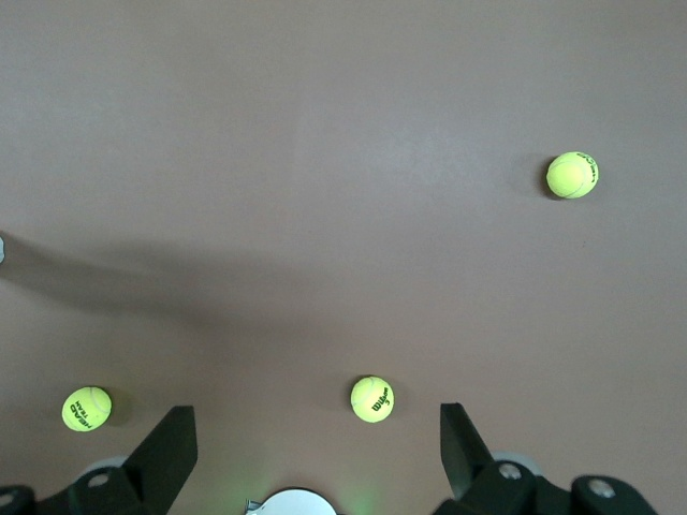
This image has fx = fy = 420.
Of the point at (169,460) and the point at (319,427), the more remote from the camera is the point at (319,427).
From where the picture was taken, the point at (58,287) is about 67.5 centimeters away.
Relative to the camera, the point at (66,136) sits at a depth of 63.8 centimeters.
